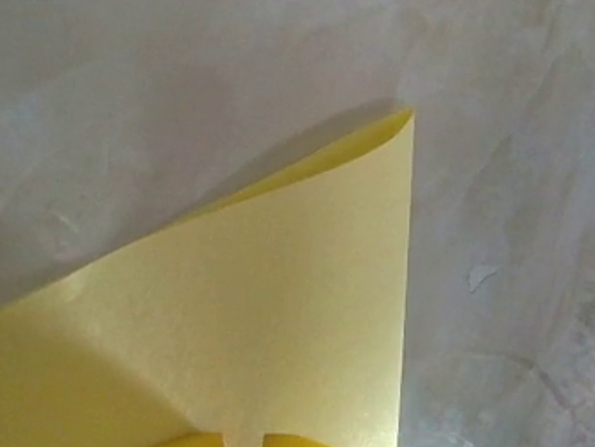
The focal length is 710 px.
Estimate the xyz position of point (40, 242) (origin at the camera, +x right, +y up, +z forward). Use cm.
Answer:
(-2.4, -0.2, 6.3)

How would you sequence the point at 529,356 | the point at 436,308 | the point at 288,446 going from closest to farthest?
the point at 288,446
the point at 436,308
the point at 529,356

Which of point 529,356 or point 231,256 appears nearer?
point 231,256

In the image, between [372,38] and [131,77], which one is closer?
[131,77]

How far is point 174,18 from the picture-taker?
0.07 meters

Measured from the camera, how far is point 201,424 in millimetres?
91

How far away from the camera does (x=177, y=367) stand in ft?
0.28

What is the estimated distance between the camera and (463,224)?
0.14m

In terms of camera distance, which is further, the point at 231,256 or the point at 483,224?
the point at 483,224

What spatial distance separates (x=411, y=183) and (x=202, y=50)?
0.183 ft

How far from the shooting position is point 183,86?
0.236 ft

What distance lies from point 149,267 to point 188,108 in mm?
18

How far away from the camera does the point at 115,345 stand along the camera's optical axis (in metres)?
0.07

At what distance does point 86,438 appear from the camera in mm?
75

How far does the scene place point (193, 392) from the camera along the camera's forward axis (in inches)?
3.45

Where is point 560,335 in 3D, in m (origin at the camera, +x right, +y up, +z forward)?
(0.083, -0.036, 0.232)

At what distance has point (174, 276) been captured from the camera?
7.9 centimetres

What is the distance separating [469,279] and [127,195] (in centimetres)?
10.0

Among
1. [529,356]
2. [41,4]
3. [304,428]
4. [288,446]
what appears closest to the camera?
[41,4]

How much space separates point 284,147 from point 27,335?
39 mm

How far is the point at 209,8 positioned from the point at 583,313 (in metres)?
0.21

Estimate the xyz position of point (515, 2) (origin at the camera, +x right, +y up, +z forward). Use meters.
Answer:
(0.039, 0.040, 0.130)

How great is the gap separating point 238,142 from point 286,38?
14 millimetres
